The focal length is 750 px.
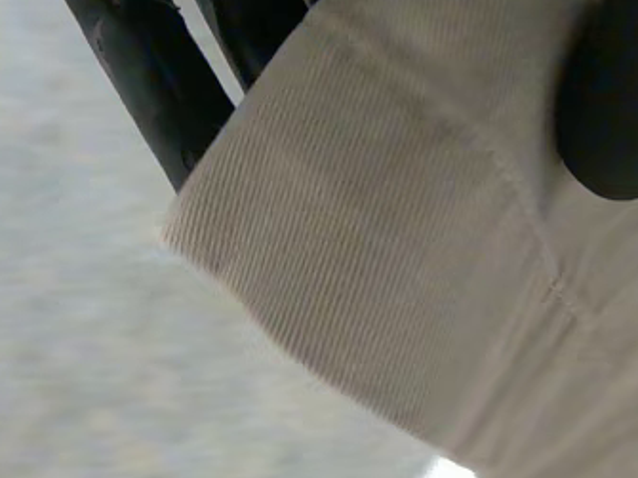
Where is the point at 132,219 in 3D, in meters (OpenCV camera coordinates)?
(-0.142, -0.015, 0.605)

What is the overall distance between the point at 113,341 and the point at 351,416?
0.640ft

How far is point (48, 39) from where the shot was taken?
0.607m

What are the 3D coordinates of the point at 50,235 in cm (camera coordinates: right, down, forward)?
(-19.8, -0.3, 59.2)

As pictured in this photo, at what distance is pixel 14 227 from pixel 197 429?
20.3cm

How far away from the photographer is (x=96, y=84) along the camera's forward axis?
0.611 meters

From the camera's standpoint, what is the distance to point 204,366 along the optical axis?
1.985 feet

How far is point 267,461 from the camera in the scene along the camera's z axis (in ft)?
1.989

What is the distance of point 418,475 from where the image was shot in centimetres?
62.8

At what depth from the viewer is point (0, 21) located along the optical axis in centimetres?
60.1

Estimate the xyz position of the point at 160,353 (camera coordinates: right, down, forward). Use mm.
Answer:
(-119, 87, 599)

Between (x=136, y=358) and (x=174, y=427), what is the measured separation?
60 mm

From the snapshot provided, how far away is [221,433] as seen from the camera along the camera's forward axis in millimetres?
602

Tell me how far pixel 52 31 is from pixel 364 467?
16.77 inches

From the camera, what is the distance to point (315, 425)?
61.7cm

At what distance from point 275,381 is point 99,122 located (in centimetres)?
24.6

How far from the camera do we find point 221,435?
60.1cm

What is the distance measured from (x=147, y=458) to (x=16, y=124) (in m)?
0.270
